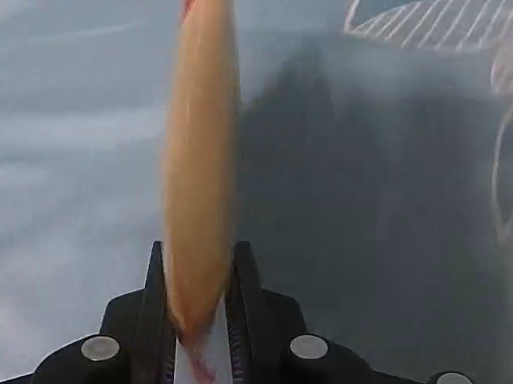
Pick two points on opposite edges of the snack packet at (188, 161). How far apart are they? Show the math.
Actual size ≈ 1.6 cm
Edges: (161, 160), (234, 163)
Size in pixels = √((234 − 161)² + (163 − 160)²) = 73 px
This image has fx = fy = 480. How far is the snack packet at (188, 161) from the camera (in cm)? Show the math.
Depth = focal length × actual size / size in pixels = 480 × 1.6 / 73 = 10.5 cm
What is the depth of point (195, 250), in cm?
9.6
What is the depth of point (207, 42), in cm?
10.1
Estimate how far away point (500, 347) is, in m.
0.123
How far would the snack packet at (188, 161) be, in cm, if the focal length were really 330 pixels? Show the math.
Depth = focal length × actual size / size in pixels = 330 × 1.6 / 73 = 7.2 cm
